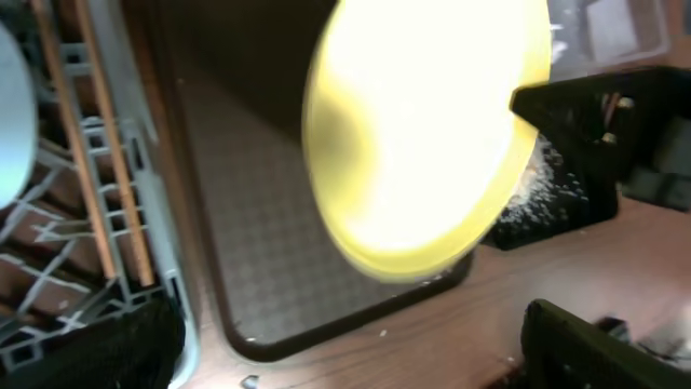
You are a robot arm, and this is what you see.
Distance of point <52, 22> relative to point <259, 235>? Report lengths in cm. About 23.0 centimetres.
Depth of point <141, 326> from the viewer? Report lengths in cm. About 8.3 centimetres.
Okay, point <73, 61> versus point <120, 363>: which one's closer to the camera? Point <120, 363>.
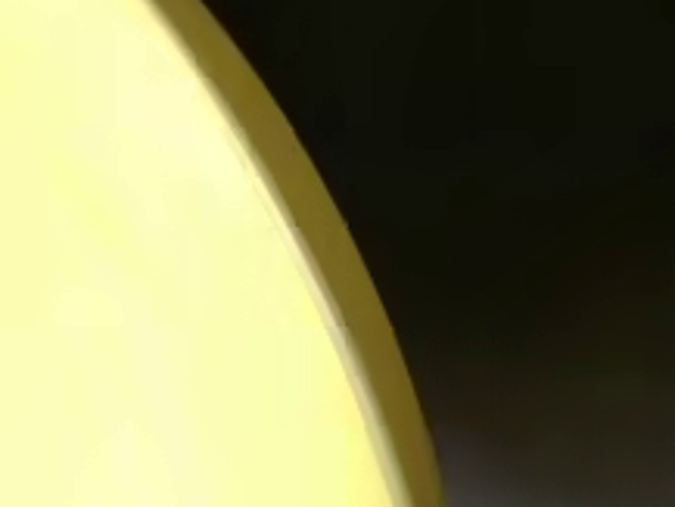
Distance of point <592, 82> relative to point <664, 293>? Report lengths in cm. About 6.3 centimetres.
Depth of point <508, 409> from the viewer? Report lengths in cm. About 27.5 centimetres.
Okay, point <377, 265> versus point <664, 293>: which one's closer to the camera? Point <664, 293>.
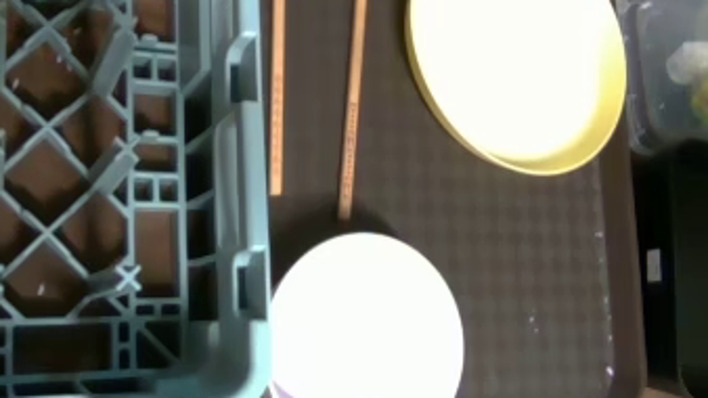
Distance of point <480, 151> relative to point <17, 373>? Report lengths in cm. About 31.3 centimetres.
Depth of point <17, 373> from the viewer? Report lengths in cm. About 30.4 centimetres.
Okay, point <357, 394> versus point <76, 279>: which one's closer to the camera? Point <76, 279>.
